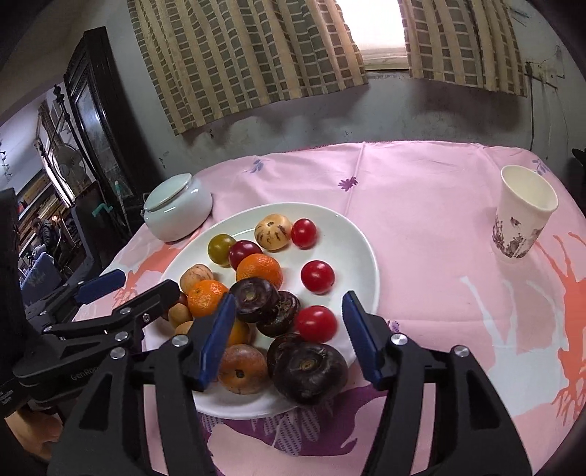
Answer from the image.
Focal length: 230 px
Q: How far off is the pale green lidded ceramic jar near (178, 206) from whoever took this picture in cm?
A: 34.0
Q: Estimate the distance from the camera to the greenish tomato near (221, 248). I need it in cm.
A: 25.9
Q: If I'm looking through this camera, how far away is the white plate near (359, 249) in cm?
A: 20.6
Q: The white plate near (359, 249) is how far from the greenish tomato near (221, 248) in cm?
A: 15.6
Q: What is the depth value of the spot at (347, 245) in cm?
A: 22.3
